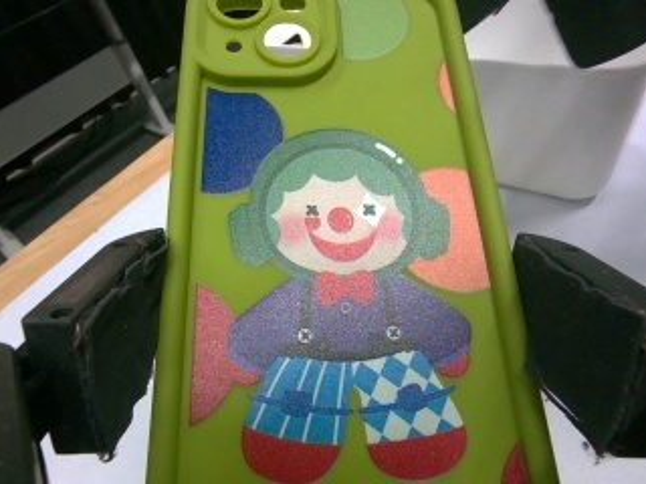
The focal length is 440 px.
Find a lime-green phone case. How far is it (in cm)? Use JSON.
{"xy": [342, 378], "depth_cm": 8.1}
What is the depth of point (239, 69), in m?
0.101
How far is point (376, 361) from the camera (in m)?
0.082
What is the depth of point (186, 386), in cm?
8.0
